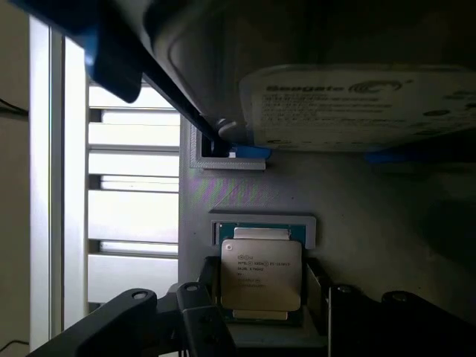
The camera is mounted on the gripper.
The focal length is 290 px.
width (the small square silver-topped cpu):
4.0 cm
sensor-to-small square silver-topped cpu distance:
14.6 cm
